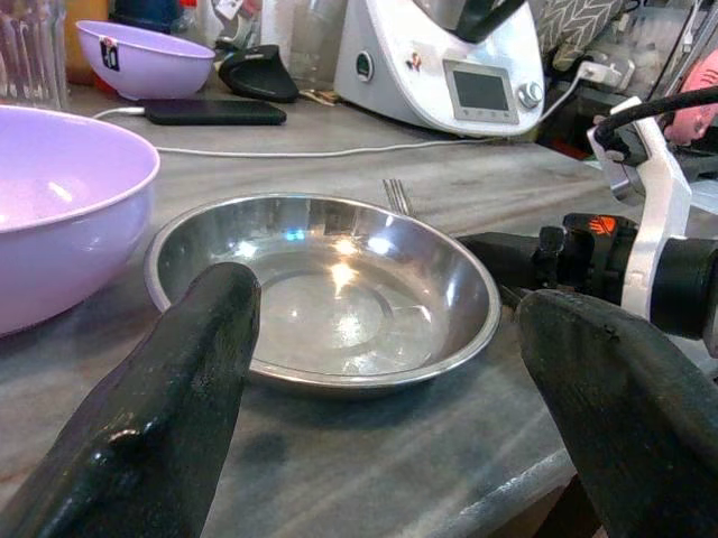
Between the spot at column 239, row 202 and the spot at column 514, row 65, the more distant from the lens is the spot at column 514, row 65.
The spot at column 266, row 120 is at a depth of 50 cm.
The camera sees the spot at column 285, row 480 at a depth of 14 cm.
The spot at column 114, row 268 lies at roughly 17 cm from the camera.
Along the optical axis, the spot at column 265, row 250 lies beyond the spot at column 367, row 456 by 8 cm.
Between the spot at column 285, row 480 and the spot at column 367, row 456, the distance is 3 cm.
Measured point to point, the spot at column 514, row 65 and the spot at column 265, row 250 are 57 cm apart.
